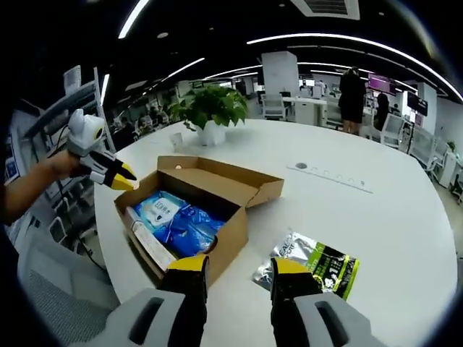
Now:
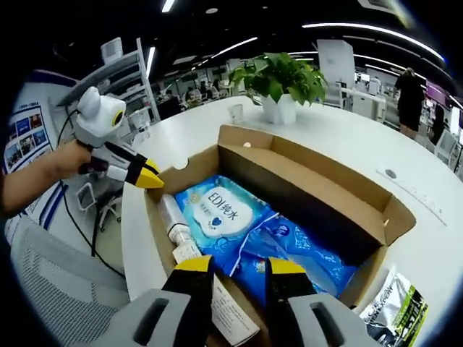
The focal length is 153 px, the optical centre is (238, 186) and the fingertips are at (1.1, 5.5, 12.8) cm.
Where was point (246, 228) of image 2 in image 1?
[174, 215]
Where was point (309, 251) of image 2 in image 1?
[207, 222]
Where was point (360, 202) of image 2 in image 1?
[247, 187]
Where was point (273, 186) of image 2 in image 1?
[191, 191]
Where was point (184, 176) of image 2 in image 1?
[138, 193]
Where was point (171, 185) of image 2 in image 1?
[130, 200]
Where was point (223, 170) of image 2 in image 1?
[163, 187]
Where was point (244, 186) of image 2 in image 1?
[174, 194]
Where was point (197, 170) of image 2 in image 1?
[145, 189]
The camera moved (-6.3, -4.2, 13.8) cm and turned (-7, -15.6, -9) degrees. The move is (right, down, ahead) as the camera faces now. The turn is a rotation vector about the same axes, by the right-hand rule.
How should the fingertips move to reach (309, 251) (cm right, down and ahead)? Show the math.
Match in image 1: (207, 222)
Lens distortion: too large to triangulate
Depth ≈ 13.5 cm
Right of the camera ≈ 7.3 cm
Down from the camera ≈ 6.8 cm
From the fingertips = (right, down, depth) - fingertips = (7.3, 6.8, 13.5) - (1.1, 5.5, 12.8) = (6.2, 1.3, 0.7) cm
Between the fingers? no
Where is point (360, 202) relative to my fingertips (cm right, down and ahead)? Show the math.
Match in image 1: (247, 187)
Lens distortion: too large to triangulate
Depth ≈ 19.1 cm
Right of the camera ≈ 20.0 cm
Down from the camera ≈ 2.7 cm
From the fingertips = (right, down, depth) - fingertips = (20.0, 2.7, 19.1) - (1.1, 5.5, 12.8) = (18.9, -2.8, 6.3) cm
Between the fingers? no
